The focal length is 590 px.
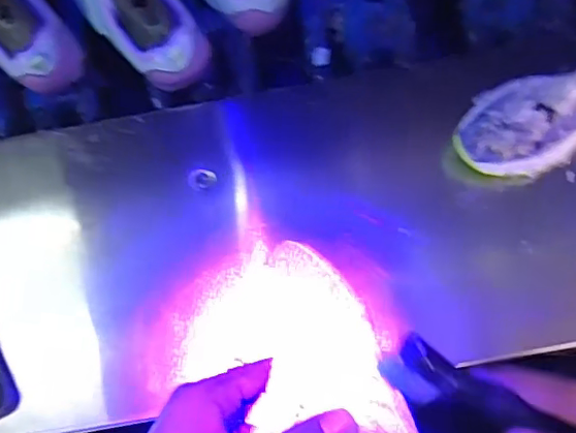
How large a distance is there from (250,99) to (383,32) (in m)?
0.131

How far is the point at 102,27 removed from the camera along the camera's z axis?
51.9 cm

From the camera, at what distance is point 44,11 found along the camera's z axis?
1.699 feet

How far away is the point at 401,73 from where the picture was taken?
1.843 ft

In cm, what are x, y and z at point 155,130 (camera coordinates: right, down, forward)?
(-11.2, -6.6, 52.1)

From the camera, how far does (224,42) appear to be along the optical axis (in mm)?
560

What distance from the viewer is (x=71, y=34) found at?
53.9cm

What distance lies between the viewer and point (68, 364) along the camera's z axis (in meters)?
0.605

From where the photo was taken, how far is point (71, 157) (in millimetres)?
511

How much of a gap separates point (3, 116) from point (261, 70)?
9.16 inches

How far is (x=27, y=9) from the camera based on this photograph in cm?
49.7

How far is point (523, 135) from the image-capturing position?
45.6cm

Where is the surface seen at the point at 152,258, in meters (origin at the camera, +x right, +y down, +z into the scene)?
(-0.147, 0.051, 0.642)

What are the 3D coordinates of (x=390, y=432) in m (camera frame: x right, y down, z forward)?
(0.048, 0.102, 0.262)
